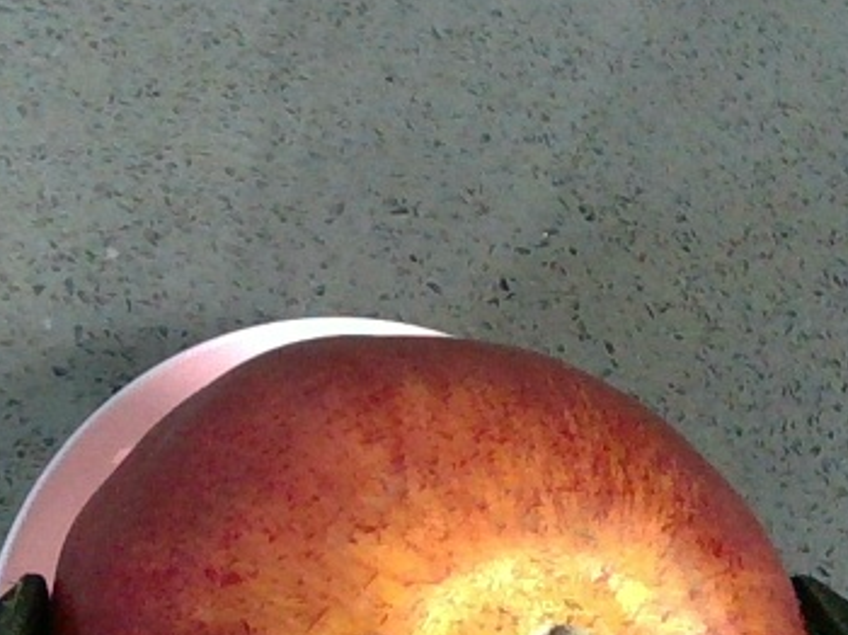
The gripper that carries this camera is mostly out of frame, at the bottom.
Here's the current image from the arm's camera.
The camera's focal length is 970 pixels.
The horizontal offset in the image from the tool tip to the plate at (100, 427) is 4.3 cm left.
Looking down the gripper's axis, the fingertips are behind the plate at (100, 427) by 5.5 cm.
